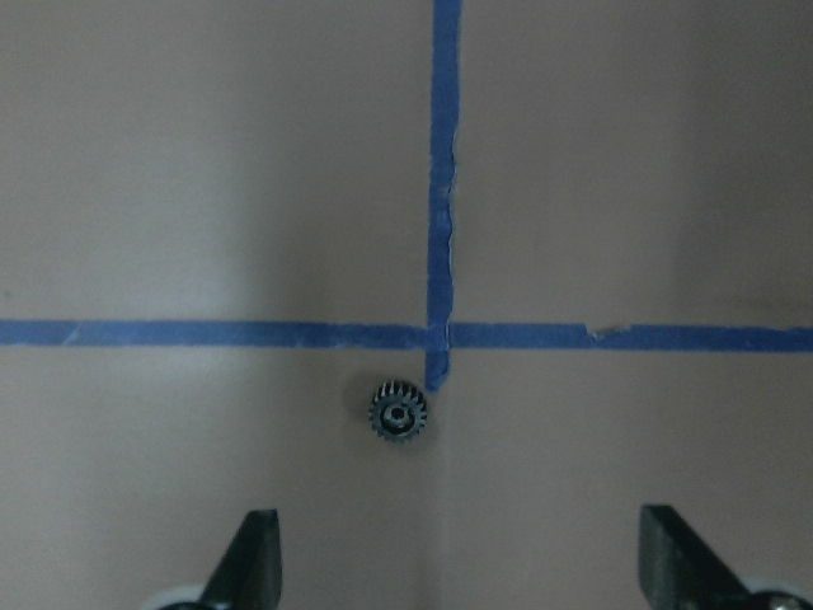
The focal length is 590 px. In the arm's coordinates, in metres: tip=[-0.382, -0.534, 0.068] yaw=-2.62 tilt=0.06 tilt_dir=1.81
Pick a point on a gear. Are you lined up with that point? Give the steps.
Gear: pixel (399, 413)
Spot straight below the gripper: (446, 425)
Error right in the picture ≈ -0.018 m
Error up in the picture ≈ 0.007 m
Picture right, in the arm's axes = (cos(yaw), sin(yaw)) = (cos(-2.62), sin(-2.62)) = (-0.867, -0.498)
Picture up, in the arm's axes = (-sin(yaw), cos(yaw)) = (0.498, -0.867)
Move = error right × picture right + error up × picture up = -0.018 × (-0.867, -0.498) + 0.007 × (0.498, -0.867) = (0.019, 0.003) m
Target = tip + move = (-0.382, -0.534) + (0.019, 0.003) = (-0.363, -0.531) m
Length of the move = √(0.019² + 0.003²) = 0.019 m
Lined up (within 0.02 m)? 0.019 < 0.02, so yes
